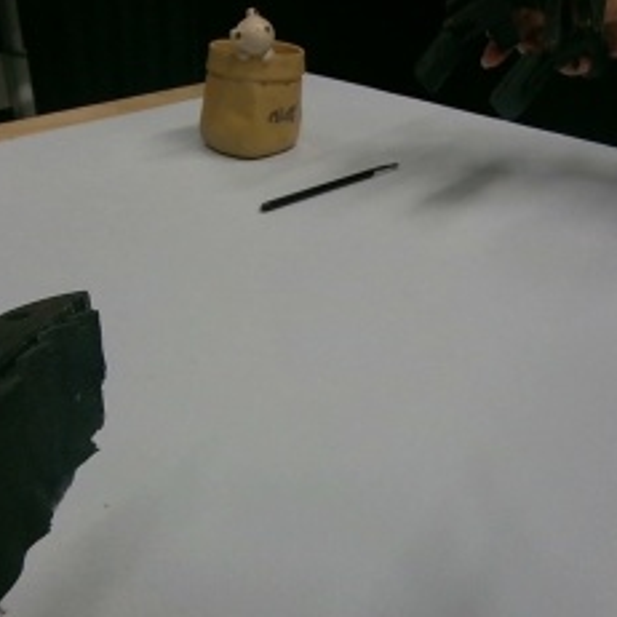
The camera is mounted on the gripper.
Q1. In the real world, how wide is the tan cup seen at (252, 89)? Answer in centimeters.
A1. 7

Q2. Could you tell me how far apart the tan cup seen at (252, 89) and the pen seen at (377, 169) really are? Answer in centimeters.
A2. 11

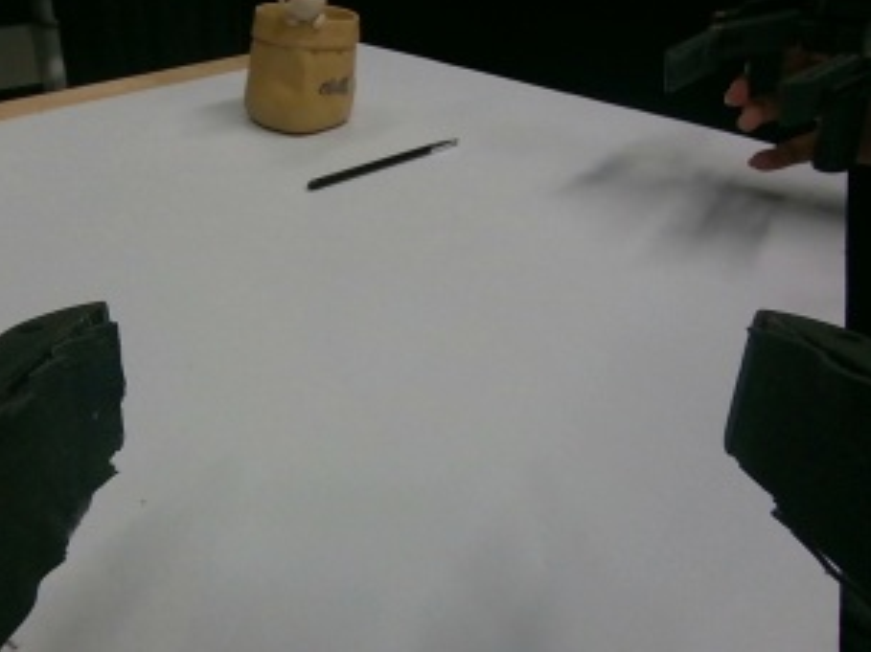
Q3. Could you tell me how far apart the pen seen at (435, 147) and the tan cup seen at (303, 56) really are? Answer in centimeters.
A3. 11

